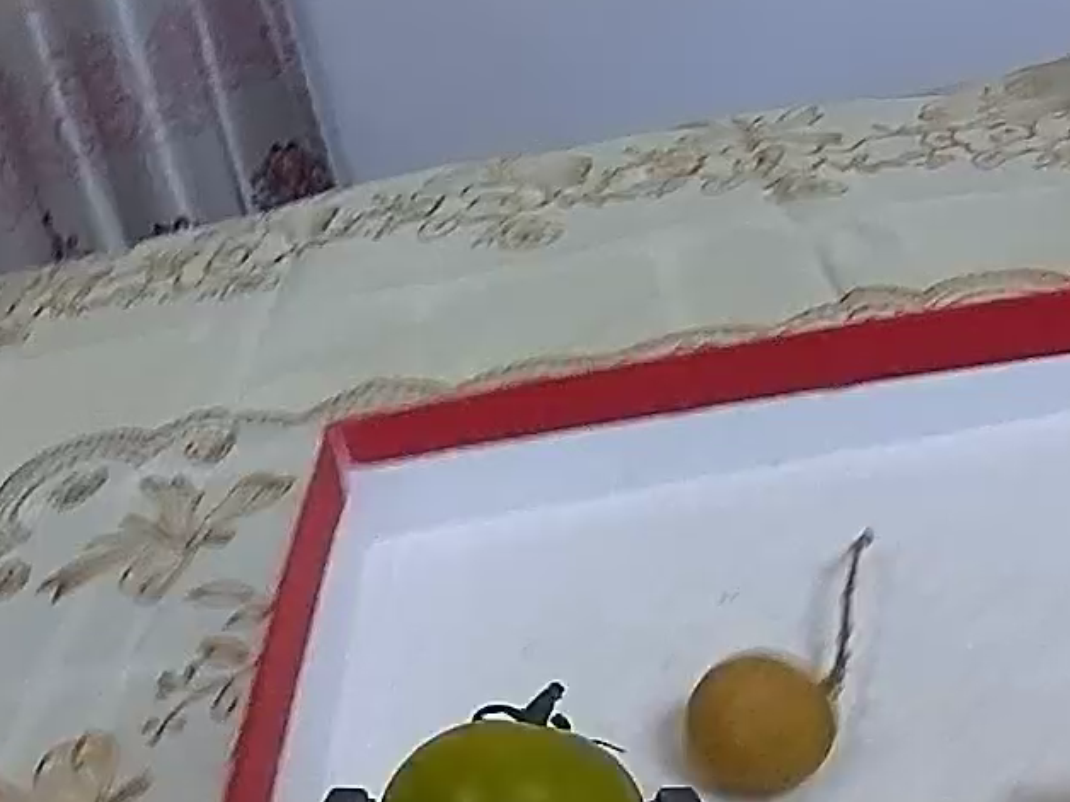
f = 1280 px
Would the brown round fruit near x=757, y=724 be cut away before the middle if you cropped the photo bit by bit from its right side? Yes.
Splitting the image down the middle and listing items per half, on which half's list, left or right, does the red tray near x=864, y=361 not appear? Left.
